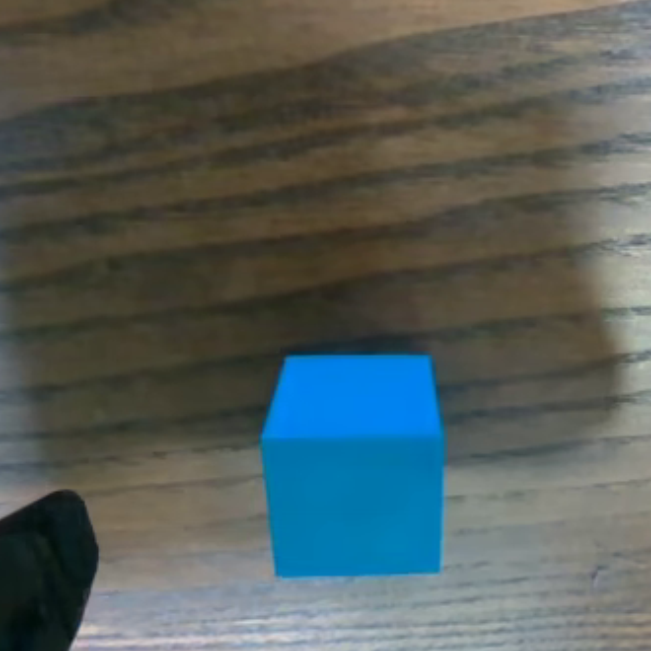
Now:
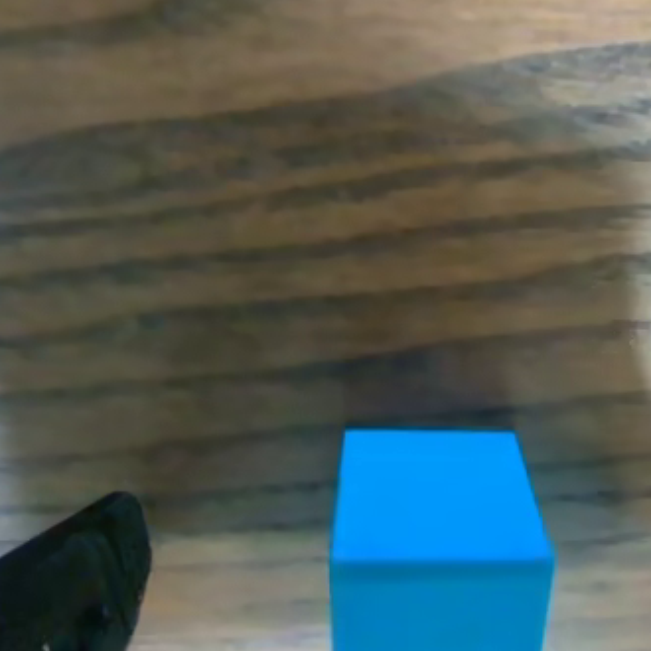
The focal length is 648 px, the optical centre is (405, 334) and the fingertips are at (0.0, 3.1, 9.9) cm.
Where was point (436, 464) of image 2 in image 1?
[358, 377]
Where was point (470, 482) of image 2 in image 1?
[384, 388]
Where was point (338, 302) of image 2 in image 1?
[273, 244]
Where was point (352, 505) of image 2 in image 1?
[285, 406]
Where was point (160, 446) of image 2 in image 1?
[131, 375]
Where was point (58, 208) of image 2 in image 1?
[38, 170]
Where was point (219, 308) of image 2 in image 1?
[175, 252]
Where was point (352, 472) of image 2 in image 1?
[287, 386]
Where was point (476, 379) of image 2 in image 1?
[391, 309]
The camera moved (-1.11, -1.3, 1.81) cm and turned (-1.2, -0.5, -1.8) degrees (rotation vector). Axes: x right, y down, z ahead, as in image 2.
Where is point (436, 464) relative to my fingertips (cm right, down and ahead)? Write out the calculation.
Same point in image 1: (358, 377)
Lens distortion: small
Without the rotation = (358, 377) rotated by (1.2, 0.5, 1.8) degrees = (363, 362)
Shift in y = 362 - 464 = -102 px
Pixels from centre = 362 - 334 = 28 px
Depth = (focal length × move down - pixels from centre × move ahead) / shift = (648 × (-1.3) - 28 × 1.81) / (-102) = (-842.4 - 50.68) / (-102) = -893.08 / (-102) = 8.8 cm
Right of the camera = (x - centre x) × depth / focal length = (436 - 405) × 8.8 / 648 = 0.4 cm
Down from the camera = (y - centre y) × depth / focal length = (464 - 334) × 8.8 / 648 = 1.8 cm
From the fingertips = (right, down, depth) - fingertips = (0.4, 1.8, 8.8) - (0.0, 3.1, 9.9) = (0.4, -1.3, -1.1) cm
Between the fingers? maybe
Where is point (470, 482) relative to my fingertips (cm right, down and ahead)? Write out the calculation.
Same point in image 1: (384, 388)
Lens distortion: small
Without the rotation = (384, 388) rotated by (1.2, 0.5, 1.8) degrees = (388, 374)
Shift in y = 374 - 482 = -108 px
Pixels from centre = 374 - 334 = 40 px
Depth = (focal length × move down - pixels from centre × move ahead) / shift = (648 × (-1.3) - 40 × 1.81) / (-108) = (-842.4 - 72.4) / (-108) = -914.8 / (-108) = 8.5 cm
Right of the camera = (x - centre x) × depth / focal length = (470 - 405) × 8.5 / 648 = 0.9 cm
Down from the camera = (y - centre y) × depth / focal length = (482 - 334) × 8.5 / 648 = 1.9 cm
From the fingertips = (right, down, depth) - fingertips = (0.9, 1.9, 8.5) - (0.0, 3.1, 9.9) = (0.9, -1.2, -1.4) cm
Between the fingers? maybe
